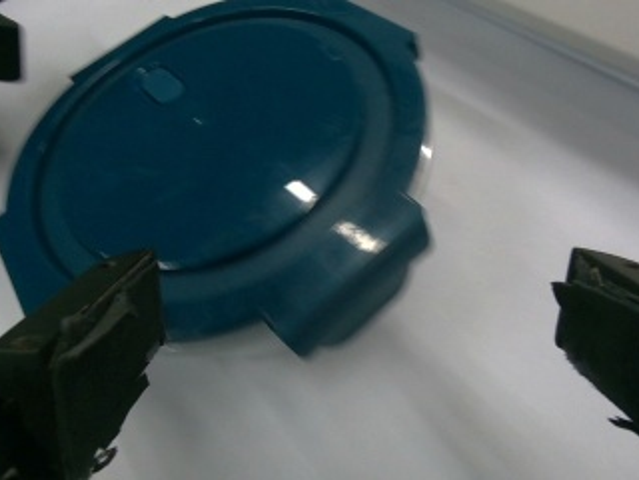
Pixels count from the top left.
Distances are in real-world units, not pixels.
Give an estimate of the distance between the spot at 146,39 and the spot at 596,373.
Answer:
7.3 inches
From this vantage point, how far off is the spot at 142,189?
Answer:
5.4 inches
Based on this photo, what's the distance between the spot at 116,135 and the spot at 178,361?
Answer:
3.7 inches
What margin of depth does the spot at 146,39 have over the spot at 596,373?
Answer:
3.6 inches
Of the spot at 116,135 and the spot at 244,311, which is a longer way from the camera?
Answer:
The spot at 116,135
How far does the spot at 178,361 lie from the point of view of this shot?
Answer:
7.2 inches
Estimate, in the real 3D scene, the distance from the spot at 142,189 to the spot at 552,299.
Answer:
6.0 inches
